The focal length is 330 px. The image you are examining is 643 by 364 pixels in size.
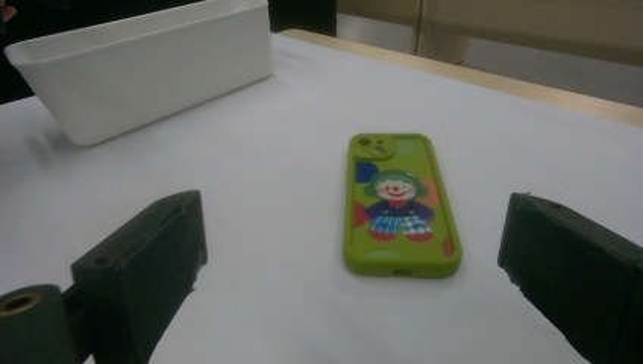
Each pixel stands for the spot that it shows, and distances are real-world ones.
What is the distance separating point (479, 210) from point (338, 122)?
0.175 metres

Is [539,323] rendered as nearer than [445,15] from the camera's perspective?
Yes

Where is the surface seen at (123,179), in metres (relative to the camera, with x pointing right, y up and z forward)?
(-0.185, 0.002, 0.307)

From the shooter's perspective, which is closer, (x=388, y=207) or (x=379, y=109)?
(x=388, y=207)

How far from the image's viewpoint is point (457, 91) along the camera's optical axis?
1.317 feet

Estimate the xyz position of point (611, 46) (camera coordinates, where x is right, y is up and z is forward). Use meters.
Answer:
(1.101, 0.513, 1.240)

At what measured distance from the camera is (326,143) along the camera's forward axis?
1.095 ft

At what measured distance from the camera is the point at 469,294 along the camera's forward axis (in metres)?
0.197

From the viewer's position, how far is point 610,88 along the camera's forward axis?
178.9 centimetres

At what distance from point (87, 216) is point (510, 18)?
172.1 centimetres

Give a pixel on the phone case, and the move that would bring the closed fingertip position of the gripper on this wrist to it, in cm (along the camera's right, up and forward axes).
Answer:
(398, 205), offset (4.8, -1.1, 13.0)

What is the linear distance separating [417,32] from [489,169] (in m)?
1.712

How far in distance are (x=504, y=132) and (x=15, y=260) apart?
16.88 inches

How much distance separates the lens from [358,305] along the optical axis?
0.198m

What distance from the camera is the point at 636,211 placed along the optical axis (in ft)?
0.775

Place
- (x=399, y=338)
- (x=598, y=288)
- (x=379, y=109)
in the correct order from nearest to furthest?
(x=598, y=288) < (x=399, y=338) < (x=379, y=109)

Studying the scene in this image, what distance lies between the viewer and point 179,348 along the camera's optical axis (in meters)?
0.184

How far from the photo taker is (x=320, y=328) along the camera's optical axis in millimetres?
188
